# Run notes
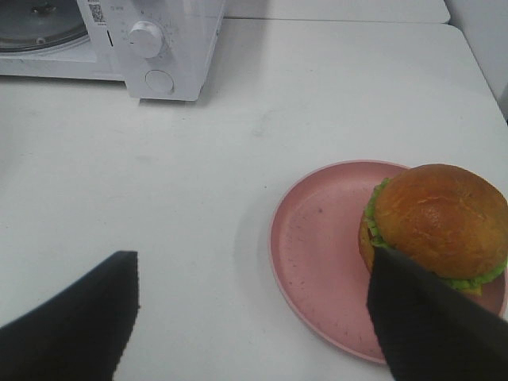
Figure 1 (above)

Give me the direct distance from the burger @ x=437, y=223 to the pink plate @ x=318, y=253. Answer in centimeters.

12.2 centimetres

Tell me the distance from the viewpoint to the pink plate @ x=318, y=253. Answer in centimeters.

39.2 centimetres

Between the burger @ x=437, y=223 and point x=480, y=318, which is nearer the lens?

Point x=480, y=318

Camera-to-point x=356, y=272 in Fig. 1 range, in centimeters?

37.8 centimetres

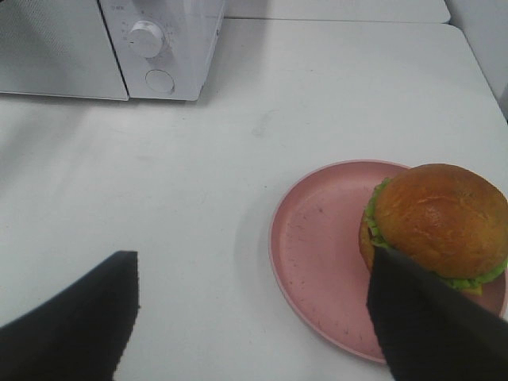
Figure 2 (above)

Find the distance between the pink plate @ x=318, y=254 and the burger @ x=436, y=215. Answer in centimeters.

12.3 centimetres

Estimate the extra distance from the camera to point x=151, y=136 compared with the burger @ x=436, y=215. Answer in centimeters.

20.0 centimetres

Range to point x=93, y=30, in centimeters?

45.9 centimetres

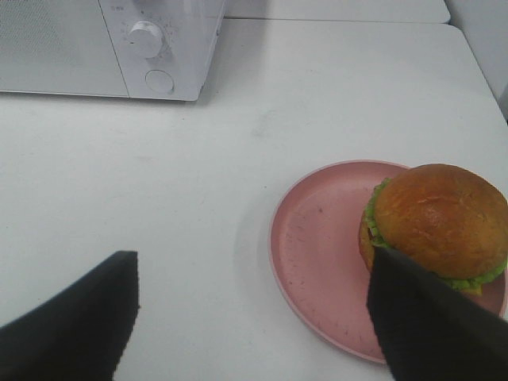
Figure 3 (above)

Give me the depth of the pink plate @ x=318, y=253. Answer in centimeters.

39.2 centimetres

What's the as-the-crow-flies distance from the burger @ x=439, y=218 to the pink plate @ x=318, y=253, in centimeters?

12.4 centimetres

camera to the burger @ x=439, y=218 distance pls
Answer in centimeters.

30.7 centimetres

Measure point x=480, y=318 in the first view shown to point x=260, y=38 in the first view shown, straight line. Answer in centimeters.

63.2 centimetres

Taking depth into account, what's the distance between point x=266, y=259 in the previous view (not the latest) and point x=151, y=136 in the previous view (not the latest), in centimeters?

22.6 centimetres

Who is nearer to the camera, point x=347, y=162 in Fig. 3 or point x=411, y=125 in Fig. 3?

Point x=347, y=162 in Fig. 3

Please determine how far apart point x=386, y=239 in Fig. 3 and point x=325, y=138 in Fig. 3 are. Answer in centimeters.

20.0 centimetres

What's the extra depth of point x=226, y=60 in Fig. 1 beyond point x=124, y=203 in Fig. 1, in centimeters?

17.5 centimetres

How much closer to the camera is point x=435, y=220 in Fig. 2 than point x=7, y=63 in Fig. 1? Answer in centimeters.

23.3 centimetres

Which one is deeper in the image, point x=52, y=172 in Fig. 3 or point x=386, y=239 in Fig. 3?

Point x=52, y=172 in Fig. 3

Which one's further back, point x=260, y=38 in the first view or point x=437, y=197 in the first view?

Point x=260, y=38 in the first view

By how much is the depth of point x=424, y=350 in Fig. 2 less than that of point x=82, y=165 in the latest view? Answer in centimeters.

38.9 centimetres

